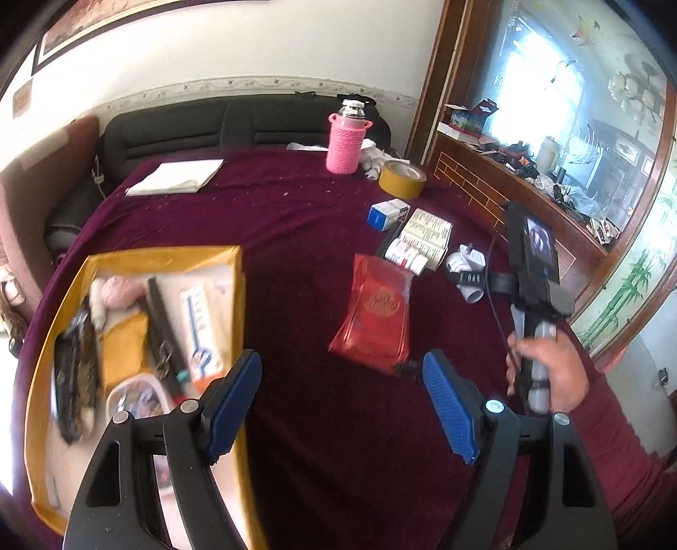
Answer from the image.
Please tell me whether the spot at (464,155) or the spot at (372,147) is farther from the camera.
spot at (464,155)
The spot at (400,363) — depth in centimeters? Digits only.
22.9
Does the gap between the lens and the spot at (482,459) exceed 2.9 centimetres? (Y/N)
Y
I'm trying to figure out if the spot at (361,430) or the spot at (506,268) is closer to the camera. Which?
spot at (361,430)
